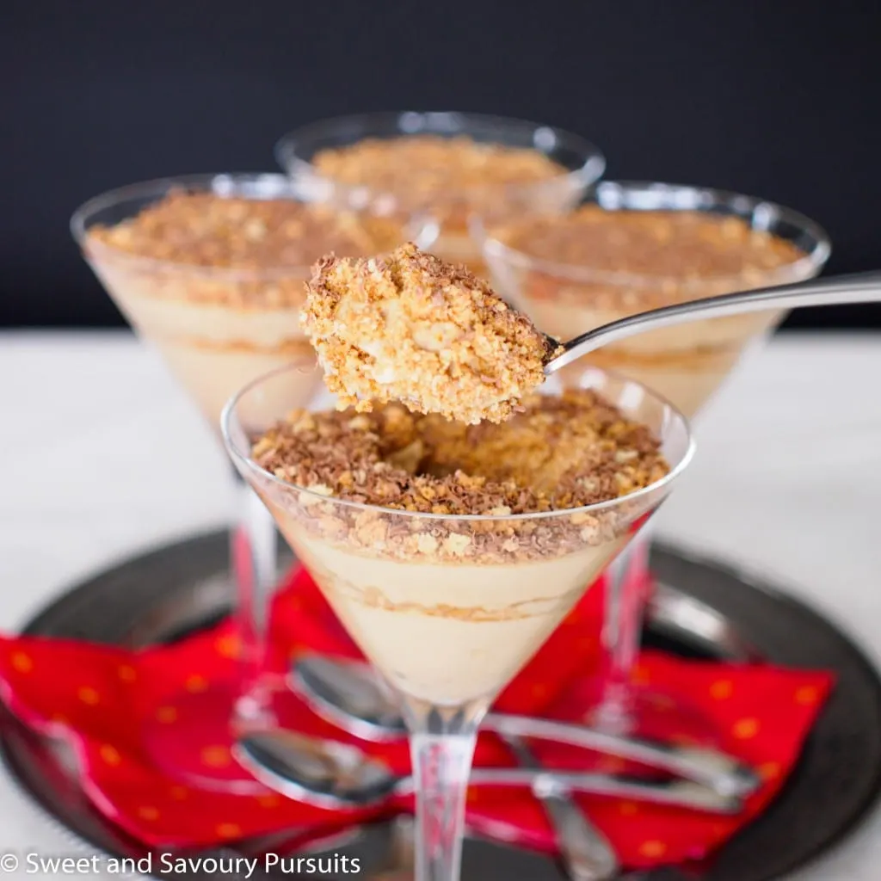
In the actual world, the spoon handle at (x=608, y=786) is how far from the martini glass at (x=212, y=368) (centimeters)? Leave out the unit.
15.6
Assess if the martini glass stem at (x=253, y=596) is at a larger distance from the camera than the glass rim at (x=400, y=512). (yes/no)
Yes.
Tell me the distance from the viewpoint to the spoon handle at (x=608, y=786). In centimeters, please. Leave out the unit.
50.6
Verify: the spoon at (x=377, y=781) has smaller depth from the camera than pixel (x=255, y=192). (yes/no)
Yes.
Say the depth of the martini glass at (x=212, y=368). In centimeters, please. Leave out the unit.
53.4
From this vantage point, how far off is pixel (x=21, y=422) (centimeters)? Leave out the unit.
68.3
